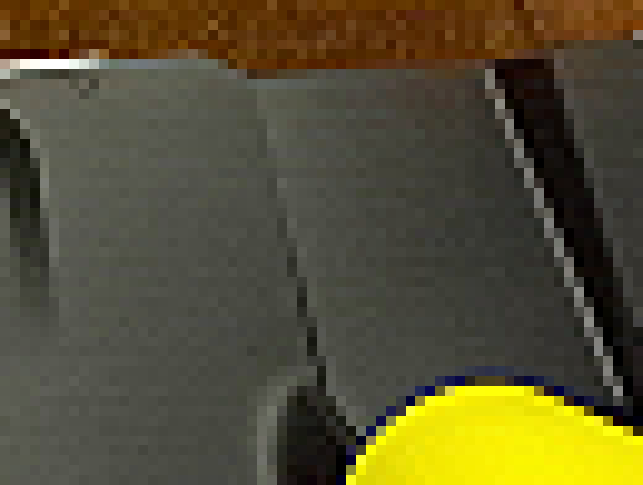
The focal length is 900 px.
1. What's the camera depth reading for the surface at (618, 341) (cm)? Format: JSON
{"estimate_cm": 53.0}
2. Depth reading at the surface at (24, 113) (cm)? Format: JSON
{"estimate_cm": 44.8}
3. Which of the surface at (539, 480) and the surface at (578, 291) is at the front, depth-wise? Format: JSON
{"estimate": "surface at (539, 480)"}
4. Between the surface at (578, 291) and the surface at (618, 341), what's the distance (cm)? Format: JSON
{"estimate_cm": 3.7}
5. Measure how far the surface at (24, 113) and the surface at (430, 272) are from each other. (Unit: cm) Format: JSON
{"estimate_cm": 24.0}
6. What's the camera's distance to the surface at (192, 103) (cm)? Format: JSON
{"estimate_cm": 48.1}
